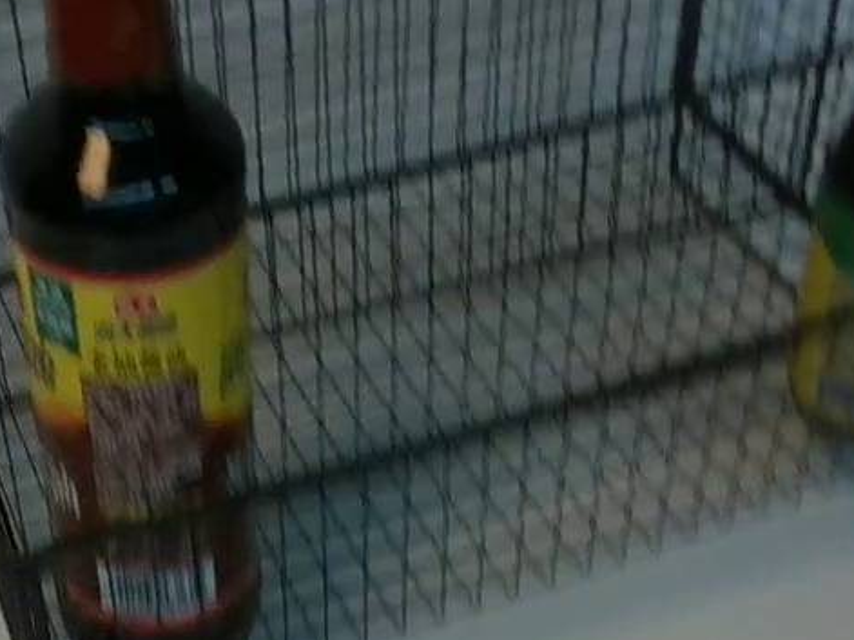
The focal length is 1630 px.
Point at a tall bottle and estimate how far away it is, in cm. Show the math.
Pixel: (124, 176)
Endpoints: (12, 232), (244, 221)
Size in the image = sqrt((244 - 12)^2 + (232 - 221)^2) = 232 px
Actual size ≈ 5.9 cm
Distance = focal length * actual size / size in the image = 1630 * 5.9 / 232 = 41.5 cm
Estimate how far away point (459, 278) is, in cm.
69.8
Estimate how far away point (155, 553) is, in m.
0.468
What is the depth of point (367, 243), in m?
0.720
